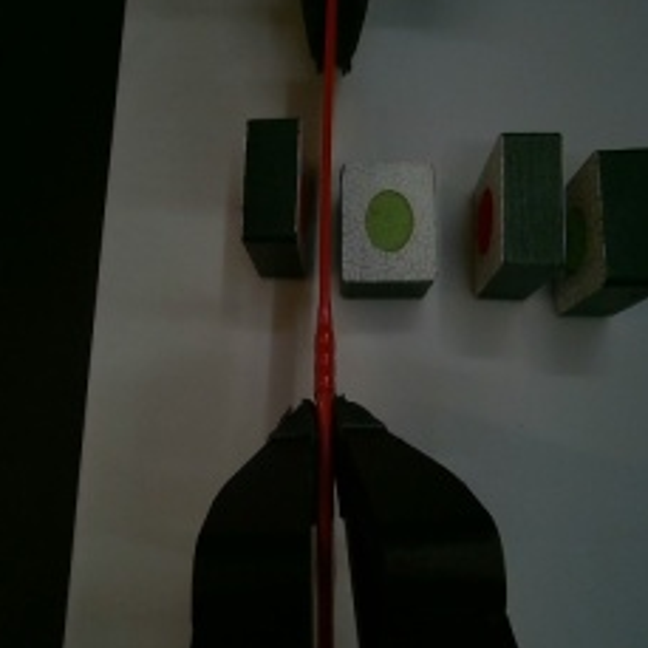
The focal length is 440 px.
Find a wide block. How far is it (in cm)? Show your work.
Pixel: (519, 191)
Edges: (476, 216), (561, 216)
Apparent size = 561 - 476 = 85 px
Physical size ≈ 2.6 cm
Depth = focal length · physical size / apparent size = 440 · 2.6 / 85 = 13.5 cm
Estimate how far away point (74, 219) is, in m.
0.176
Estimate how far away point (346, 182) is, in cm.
14.0
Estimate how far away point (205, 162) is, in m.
0.173
